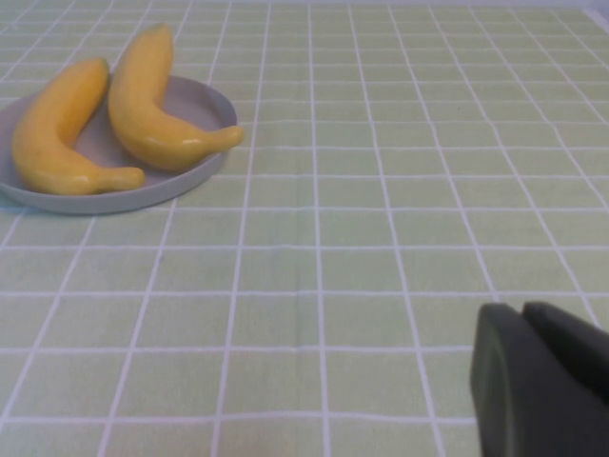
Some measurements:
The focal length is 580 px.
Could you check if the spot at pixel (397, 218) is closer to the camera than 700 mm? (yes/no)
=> Yes
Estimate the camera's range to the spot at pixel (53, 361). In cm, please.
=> Roughly 29.7 cm
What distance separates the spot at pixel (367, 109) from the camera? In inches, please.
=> Roughly 20.3 in
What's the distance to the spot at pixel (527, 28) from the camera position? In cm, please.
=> Roughly 67.4 cm
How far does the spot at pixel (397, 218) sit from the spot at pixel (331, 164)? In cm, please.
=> Roughly 8.2 cm
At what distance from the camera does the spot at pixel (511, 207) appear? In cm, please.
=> Roughly 40.2 cm
